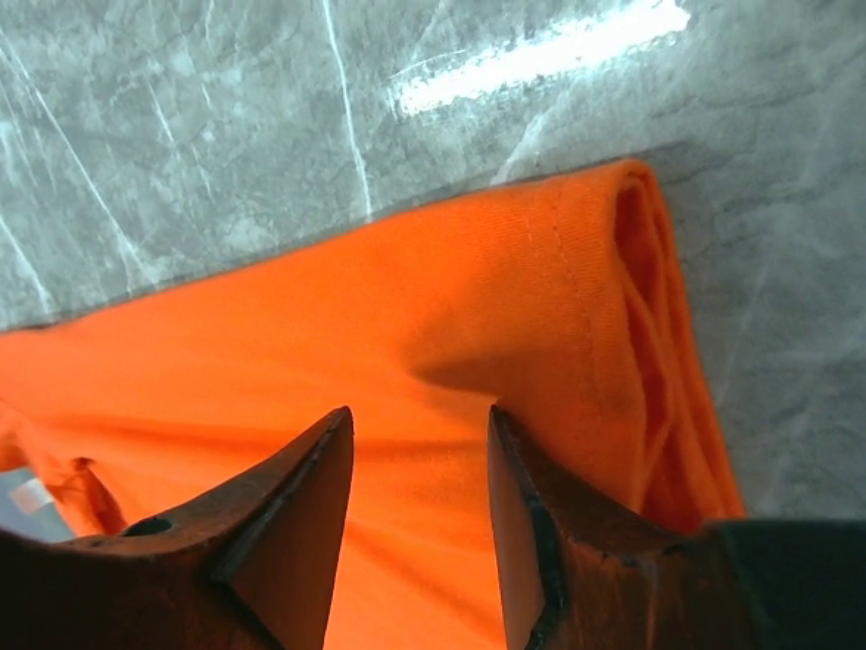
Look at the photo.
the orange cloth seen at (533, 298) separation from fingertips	4.9 cm.
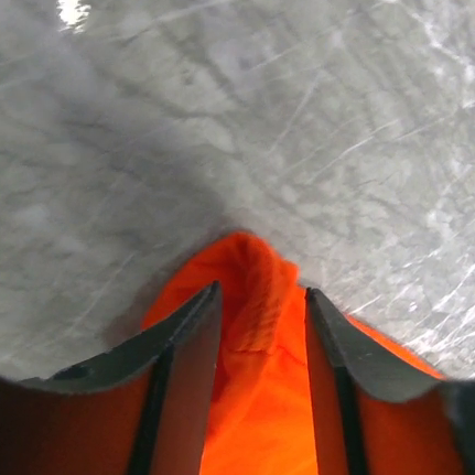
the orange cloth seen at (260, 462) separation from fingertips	12.6 cm.
